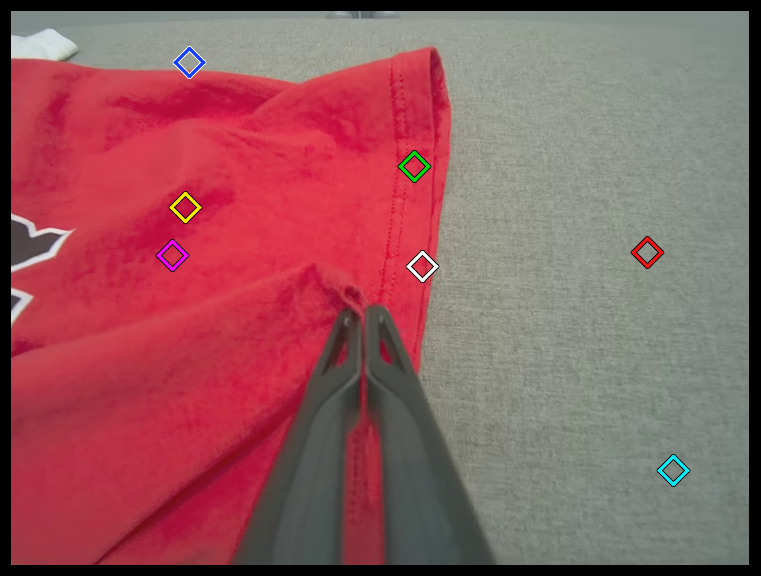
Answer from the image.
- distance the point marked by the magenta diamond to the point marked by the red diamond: 206 mm.
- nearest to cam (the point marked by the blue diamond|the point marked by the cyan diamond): The point marked by the cyan diamond.
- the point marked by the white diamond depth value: 158 mm.
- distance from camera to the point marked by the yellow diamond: 159 mm.
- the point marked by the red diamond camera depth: 172 mm.
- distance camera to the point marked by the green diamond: 178 mm.
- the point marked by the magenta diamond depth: 153 mm.
